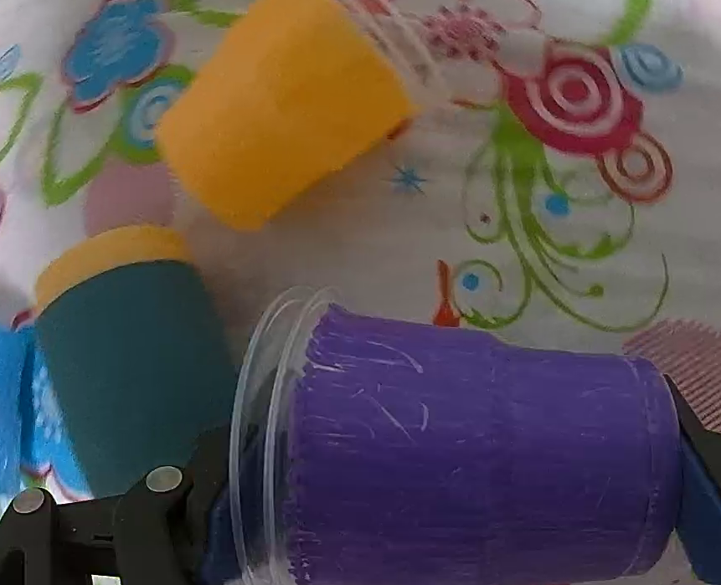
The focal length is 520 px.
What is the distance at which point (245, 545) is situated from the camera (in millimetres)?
81

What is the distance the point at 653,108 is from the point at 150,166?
0.218 meters

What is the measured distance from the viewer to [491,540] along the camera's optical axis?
7.9 cm

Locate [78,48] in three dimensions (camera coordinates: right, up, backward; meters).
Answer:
(-0.172, 0.131, -0.242)

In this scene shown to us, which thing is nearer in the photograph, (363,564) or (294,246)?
(363,564)

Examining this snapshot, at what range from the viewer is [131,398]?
0.458ft

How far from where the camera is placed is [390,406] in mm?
81

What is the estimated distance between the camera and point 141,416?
13.9 cm

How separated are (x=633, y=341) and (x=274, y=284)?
13.2 centimetres

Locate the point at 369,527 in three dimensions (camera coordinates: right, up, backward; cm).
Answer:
(0.0, -3.8, -7.8)

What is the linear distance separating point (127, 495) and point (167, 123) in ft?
0.394

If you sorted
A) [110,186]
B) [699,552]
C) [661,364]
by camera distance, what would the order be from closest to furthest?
[699,552], [661,364], [110,186]

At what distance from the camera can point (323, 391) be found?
0.082m

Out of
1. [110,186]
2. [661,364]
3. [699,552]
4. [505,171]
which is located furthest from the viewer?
[110,186]

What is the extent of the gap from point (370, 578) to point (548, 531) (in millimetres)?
32

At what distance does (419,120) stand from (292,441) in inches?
5.85

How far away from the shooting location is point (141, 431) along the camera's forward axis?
138mm

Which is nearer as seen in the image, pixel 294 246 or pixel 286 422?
pixel 286 422

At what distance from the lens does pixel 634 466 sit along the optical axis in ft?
0.259

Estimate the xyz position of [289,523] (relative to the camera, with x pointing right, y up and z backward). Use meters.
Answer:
(-0.013, -0.038, -0.078)

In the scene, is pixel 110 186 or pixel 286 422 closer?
pixel 286 422

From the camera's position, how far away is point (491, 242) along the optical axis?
17.8cm
